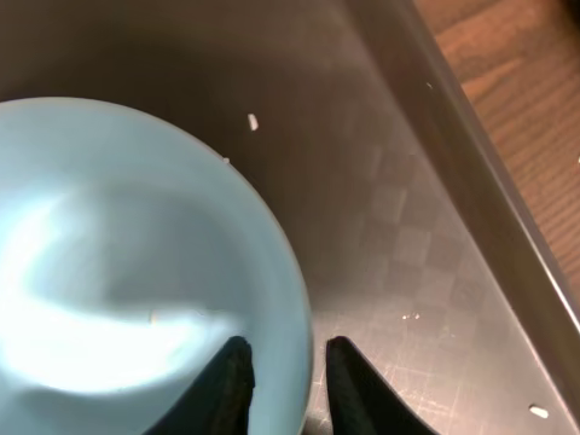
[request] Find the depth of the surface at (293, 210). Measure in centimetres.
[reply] 13.9 centimetres
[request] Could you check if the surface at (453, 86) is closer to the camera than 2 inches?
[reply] No
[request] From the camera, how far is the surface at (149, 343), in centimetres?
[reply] 12.4 centimetres
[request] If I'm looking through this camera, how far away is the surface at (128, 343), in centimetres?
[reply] 12.4 centimetres
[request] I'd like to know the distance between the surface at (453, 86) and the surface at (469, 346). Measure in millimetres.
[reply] 93 millimetres
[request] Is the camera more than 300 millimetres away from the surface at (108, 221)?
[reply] No
